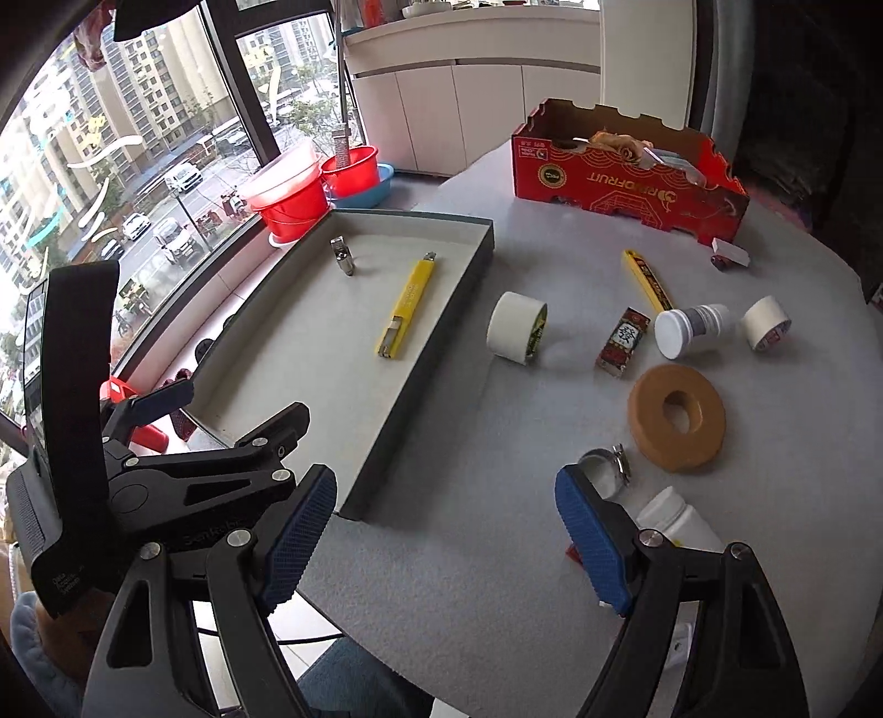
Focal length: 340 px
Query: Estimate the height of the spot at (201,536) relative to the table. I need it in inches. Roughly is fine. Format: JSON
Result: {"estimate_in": 5}
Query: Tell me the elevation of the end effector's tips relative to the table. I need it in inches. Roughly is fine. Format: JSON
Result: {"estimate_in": 4}
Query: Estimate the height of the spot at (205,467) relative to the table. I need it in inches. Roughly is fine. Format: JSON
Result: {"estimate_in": 5}
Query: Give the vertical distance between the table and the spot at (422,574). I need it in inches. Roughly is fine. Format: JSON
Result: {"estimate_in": 0}
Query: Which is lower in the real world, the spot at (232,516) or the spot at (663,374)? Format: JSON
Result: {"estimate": "spot at (663,374)"}
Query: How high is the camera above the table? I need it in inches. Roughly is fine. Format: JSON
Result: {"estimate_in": 9}
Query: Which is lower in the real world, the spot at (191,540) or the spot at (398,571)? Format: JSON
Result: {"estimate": "spot at (398,571)"}
